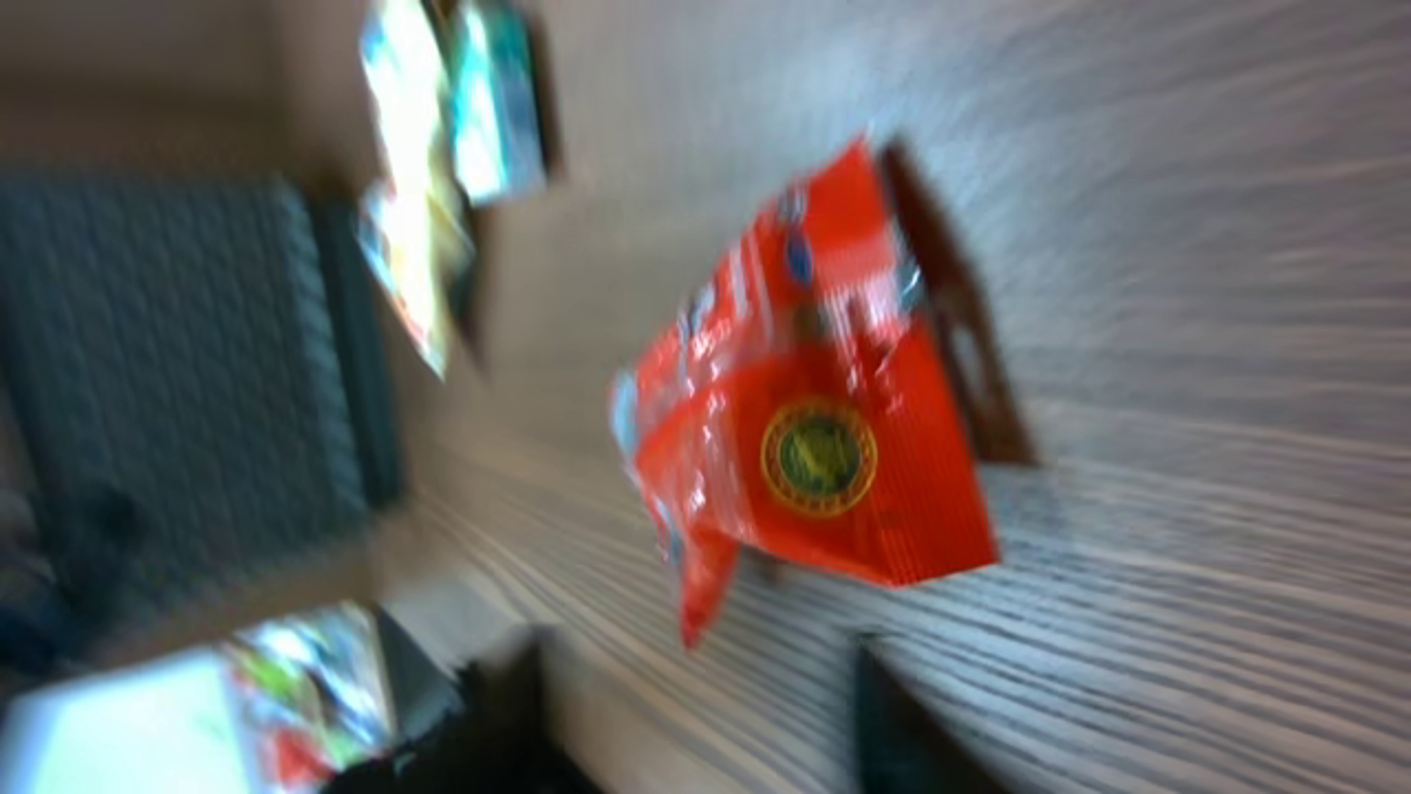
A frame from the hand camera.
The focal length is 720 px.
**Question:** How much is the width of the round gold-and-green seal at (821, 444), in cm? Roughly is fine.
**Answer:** 3 cm

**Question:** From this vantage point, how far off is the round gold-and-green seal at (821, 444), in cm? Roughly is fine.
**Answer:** 19 cm

